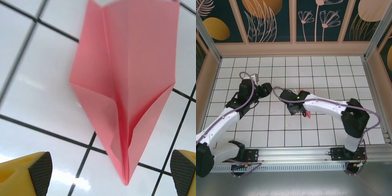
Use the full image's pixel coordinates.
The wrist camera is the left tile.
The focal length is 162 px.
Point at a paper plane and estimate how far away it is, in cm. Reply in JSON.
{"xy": [128, 81], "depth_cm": 17.7}
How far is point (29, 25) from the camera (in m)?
0.156
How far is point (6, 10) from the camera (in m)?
0.150
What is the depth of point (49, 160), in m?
0.091
